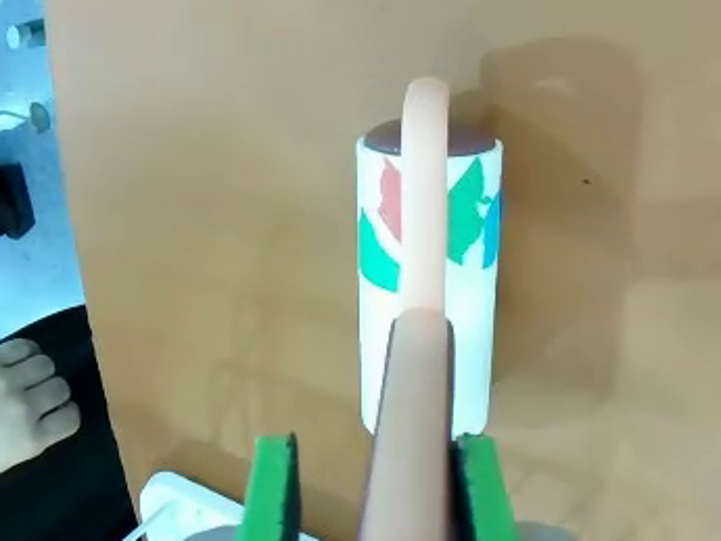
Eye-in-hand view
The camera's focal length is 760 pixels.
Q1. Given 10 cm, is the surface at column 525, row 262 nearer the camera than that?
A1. No

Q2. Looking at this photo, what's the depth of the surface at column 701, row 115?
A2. It's about 19.6 cm away.

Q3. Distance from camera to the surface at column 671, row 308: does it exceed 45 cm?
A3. No

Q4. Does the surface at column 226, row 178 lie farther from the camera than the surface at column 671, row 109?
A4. Yes

